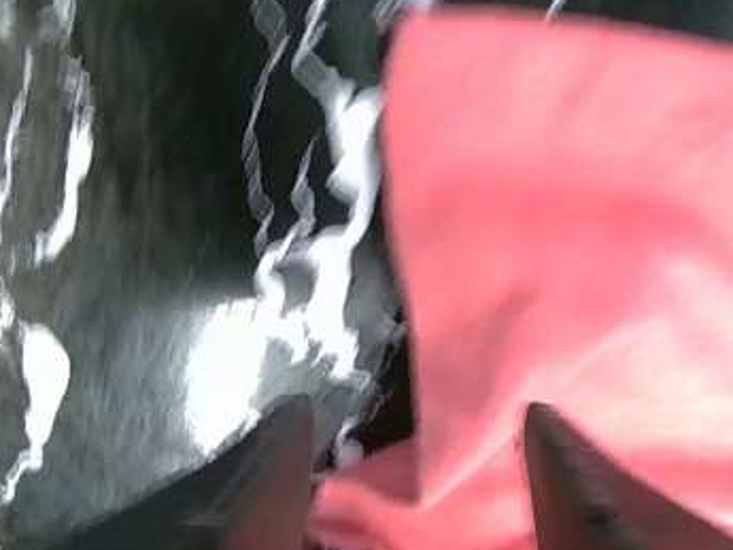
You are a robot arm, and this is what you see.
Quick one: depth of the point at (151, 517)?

approx. 0.092 m

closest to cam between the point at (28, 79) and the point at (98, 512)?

the point at (28, 79)

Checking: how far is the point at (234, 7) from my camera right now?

approx. 0.153 m

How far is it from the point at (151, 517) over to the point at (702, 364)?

approx. 0.154 m

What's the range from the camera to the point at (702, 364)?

approx. 0.201 m

